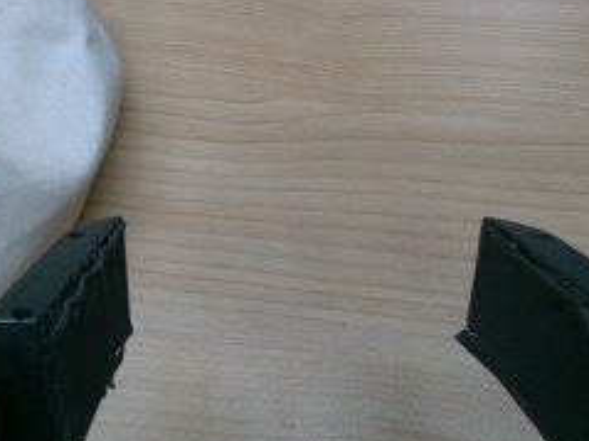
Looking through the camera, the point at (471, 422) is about 13.1 centimetres away.
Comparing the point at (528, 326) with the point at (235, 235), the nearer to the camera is the point at (528, 326).
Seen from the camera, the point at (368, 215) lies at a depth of 16.3 centimetres.
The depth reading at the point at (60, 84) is 15.5 centimetres.
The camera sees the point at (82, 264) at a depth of 7.7 centimetres.
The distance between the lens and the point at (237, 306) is 14.4 centimetres.
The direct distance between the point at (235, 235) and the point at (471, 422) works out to 7.8 centimetres.
